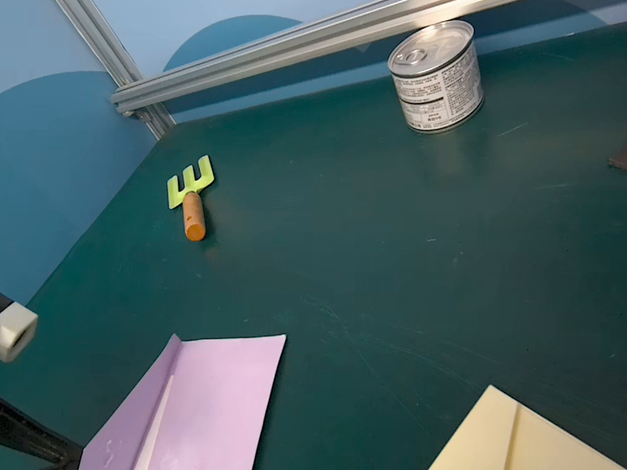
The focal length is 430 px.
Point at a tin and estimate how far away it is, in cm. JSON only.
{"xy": [436, 78], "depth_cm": 39.1}
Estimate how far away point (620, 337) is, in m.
0.24
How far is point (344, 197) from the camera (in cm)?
43.3
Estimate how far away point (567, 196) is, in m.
0.31
